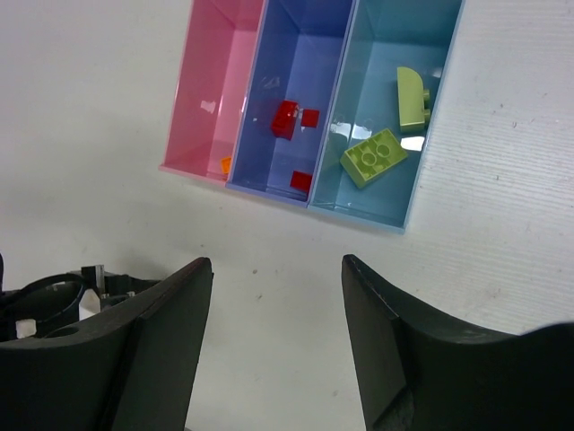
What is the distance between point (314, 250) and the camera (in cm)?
35.0

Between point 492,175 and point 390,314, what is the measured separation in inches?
10.25

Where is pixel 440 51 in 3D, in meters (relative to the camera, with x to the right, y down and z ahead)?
(0.130, -0.142, 0.300)

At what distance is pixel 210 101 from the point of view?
14.37 inches

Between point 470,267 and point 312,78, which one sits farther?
point 312,78

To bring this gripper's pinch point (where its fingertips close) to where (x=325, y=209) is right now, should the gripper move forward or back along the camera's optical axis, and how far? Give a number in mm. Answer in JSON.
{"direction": "forward", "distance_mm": 124}

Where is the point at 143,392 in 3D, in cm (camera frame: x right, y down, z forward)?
(-3.3, 4.0, 8.0)

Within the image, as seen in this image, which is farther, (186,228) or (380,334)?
(186,228)

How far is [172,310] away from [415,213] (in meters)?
0.262

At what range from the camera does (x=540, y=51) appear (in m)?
0.278

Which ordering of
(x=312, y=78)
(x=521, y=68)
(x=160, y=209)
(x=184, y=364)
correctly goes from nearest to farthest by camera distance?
(x=184, y=364), (x=521, y=68), (x=312, y=78), (x=160, y=209)

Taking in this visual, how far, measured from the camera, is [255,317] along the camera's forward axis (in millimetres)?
376

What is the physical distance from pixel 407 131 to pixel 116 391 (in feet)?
0.954

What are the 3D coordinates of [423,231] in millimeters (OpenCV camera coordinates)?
(119, 12, 313)

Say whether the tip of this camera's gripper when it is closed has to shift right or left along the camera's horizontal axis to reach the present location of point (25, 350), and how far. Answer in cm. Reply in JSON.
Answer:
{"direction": "left", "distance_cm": 2.9}

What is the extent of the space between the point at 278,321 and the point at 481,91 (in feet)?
0.929

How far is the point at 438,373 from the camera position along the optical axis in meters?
0.054

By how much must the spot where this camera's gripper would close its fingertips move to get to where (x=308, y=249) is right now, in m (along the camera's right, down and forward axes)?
(0.024, 0.012, 0.204)

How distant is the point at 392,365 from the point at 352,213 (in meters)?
0.229

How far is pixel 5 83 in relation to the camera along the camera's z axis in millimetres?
515

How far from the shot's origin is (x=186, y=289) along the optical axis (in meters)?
0.114

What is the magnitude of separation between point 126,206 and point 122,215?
1.3 centimetres

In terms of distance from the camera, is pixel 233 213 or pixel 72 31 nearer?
pixel 233 213

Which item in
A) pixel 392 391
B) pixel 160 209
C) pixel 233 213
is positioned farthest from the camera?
pixel 160 209

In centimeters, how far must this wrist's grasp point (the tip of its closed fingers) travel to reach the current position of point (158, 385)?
7.0

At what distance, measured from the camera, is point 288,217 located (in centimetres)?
35.9

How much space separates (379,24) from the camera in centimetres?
29.7
